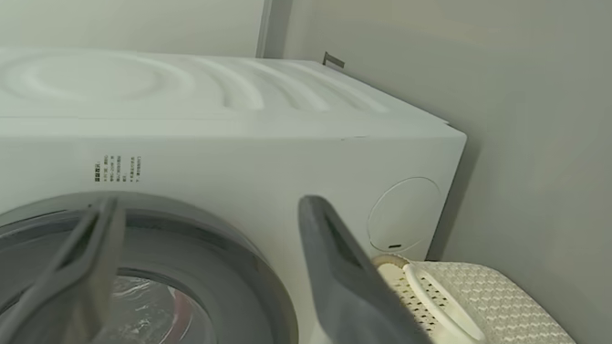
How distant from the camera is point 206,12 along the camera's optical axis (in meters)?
0.948

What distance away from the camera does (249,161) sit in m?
0.459

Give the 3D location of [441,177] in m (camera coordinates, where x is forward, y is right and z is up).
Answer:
(0.566, 0.149, -0.007)

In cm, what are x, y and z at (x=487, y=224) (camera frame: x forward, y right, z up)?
(58.7, 20.6, -6.3)

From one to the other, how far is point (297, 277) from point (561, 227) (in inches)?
10.51

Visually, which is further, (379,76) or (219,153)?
(379,76)

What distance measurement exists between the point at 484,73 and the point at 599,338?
0.309 meters

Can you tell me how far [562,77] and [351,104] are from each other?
0.727ft

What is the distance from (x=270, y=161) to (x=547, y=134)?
0.283 m

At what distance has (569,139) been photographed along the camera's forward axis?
50.3cm

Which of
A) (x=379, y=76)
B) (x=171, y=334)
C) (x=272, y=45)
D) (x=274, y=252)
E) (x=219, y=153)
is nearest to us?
(x=219, y=153)

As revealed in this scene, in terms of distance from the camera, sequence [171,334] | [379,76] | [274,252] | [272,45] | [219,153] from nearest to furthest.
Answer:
[219,153], [274,252], [171,334], [379,76], [272,45]

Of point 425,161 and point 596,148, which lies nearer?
point 596,148

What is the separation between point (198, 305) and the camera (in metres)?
0.525

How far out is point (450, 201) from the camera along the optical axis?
63.9cm

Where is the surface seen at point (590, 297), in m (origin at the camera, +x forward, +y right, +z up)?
(0.472, 0.257, -0.117)

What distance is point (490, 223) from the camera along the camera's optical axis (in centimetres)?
58.2

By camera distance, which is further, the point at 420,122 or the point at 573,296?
the point at 420,122

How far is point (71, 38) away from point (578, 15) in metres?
0.812

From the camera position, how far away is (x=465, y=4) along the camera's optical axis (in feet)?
2.099

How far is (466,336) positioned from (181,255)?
27.1cm

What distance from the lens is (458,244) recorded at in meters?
0.622

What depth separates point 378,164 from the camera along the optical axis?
1.716ft
